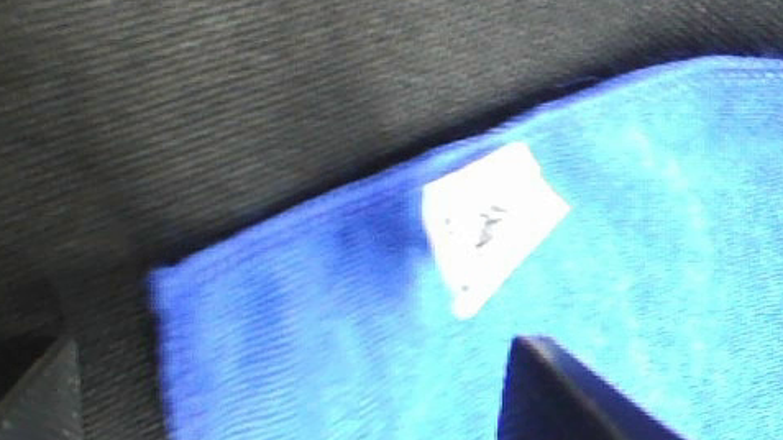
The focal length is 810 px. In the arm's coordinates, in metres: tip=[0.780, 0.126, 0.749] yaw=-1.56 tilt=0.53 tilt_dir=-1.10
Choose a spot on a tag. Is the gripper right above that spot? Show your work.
Tag: at (488, 225)
Where the gripper would land: (253, 368)
Offset right in the picture ≈ 0.048 m
Offset up in the picture ≈ 0.020 m
Picture right, in the arm's axes = (cos(yaw), sin(yaw)) = (cos(-1.56), sin(-1.56)) = (0.011, -1.000)
Picture up, in the arm's axes = (-sin(yaw), cos(yaw)) = (1.000, 0.011)
Move = offset right × picture right + offset up × picture up = 0.048 × (0.011, -1.000) + 0.020 × (1.000, 0.011) = (0.021, -0.048) m
Target = tip + move = (0.780, 0.126) + (0.021, -0.048) = (0.801, 0.078) m
Length of the move = √(0.021² + (-0.048)²) = 0.052 m
Lined up (within 0.02 m)? 0.052 ≥ 0.02, so no
